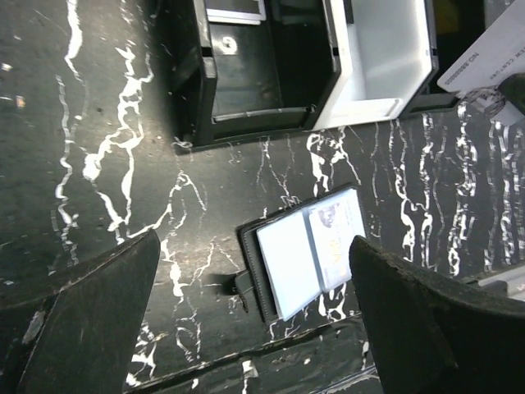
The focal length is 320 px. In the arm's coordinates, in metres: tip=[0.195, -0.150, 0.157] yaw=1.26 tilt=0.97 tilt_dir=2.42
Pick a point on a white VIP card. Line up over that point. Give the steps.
White VIP card: pixel (495, 57)
Where the gripper would land: (169, 219)
Offset right in the image ≈ 0.127 m
Offset up in the image ≈ 0.098 m
Image right, in the arm's axes = (cos(yaw), sin(yaw)) = (cos(1.26), sin(1.26)) = (0.306, 0.952)
Image up, in the arm's axes = (-sin(yaw), cos(yaw)) = (-0.952, 0.306)
Move = offset right × image right + offset up × image up = 0.127 × (0.306, 0.952) + 0.098 × (-0.952, 0.306) = (-0.054, 0.151) m
Target = tip + move = (0.195, -0.150) + (-0.054, 0.151) = (0.141, 0.001) m
Distance to move = √((-0.054)² + 0.151²) = 0.160 m
Already lined up (within 0.02 m)? 0.160 ≥ 0.02, so no
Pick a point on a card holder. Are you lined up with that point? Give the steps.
Card holder: pixel (252, 282)
Where the gripper would land: (169, 219)
Offset right in the image ≈ 0.081 m
Offset up in the image ≈ -0.064 m
Image right, in the arm's axes = (cos(yaw), sin(yaw)) = (cos(1.26), sin(1.26)) = (0.306, 0.952)
Image up, in the arm's axes = (-sin(yaw), cos(yaw)) = (-0.952, 0.306)
Move = offset right × image right + offset up × image up = 0.081 × (0.306, 0.952) + (-0.064) × (-0.952, 0.306) = (0.086, 0.058) m
Target = tip + move = (0.195, -0.150) + (0.086, 0.058) = (0.281, -0.092) m
Distance to move = √(0.086² + 0.058²) = 0.104 m
Lined up (within 0.02 m)? 0.104 ≥ 0.02, so no
